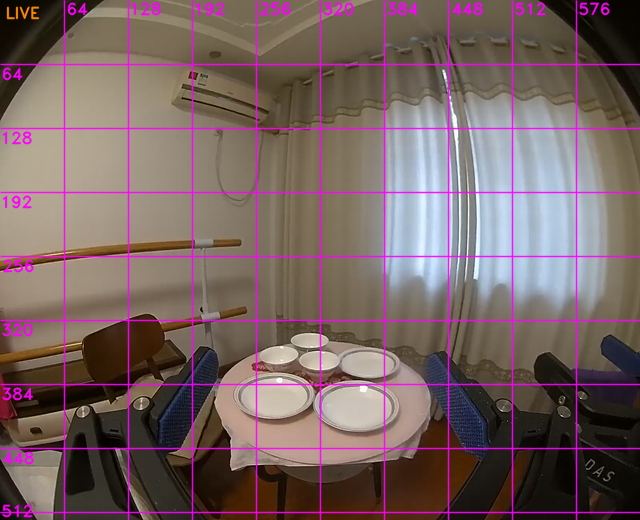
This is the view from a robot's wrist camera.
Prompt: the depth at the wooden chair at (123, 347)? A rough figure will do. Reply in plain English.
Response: Maybe 0.9 m.

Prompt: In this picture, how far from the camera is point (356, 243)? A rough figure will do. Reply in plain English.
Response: Roughly 1.7 m.

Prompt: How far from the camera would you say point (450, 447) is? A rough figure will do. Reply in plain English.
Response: Point (450, 447) sits about 1.0 m away.

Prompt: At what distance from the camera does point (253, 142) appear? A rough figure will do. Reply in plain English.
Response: Looks like 2.2 m.

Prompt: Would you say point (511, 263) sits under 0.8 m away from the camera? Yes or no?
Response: no

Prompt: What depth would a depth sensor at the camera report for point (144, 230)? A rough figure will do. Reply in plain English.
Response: Close to 1.5 m.

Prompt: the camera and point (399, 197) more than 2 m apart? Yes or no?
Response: no

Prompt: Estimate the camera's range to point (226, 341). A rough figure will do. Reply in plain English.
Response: Point (226, 341) sits about 2.2 m away.

